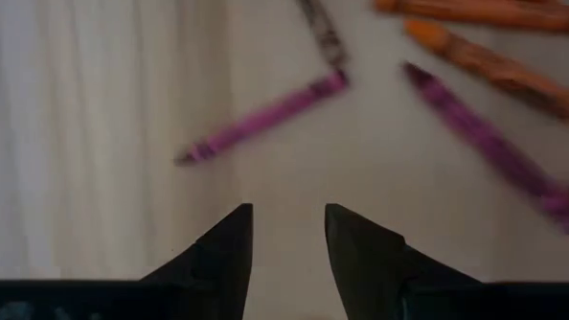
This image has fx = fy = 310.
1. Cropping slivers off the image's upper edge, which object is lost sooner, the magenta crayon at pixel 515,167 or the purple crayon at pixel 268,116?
The purple crayon.
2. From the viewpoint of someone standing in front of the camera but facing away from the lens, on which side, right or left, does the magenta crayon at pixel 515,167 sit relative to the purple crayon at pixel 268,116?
Right.
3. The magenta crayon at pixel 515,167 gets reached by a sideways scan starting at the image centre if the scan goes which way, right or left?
Right.
